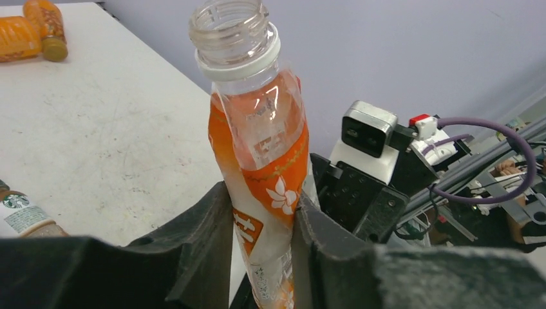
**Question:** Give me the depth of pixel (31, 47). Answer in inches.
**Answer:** Pixel (31, 47) has a depth from the camera of 19.3 in.

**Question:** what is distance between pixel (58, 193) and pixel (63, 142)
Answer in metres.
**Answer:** The 3D distance between pixel (58, 193) and pixel (63, 142) comes to 0.097 m.

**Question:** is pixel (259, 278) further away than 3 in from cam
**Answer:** Yes

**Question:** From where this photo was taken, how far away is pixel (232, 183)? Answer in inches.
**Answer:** The depth of pixel (232, 183) is 4.5 in.

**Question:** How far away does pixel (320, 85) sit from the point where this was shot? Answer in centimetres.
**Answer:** In this image, the depth of pixel (320, 85) is roughly 72.5 cm.

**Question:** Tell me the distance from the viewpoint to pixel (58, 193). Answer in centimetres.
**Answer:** Seen from the camera, pixel (58, 193) lies at a depth of 40.2 cm.

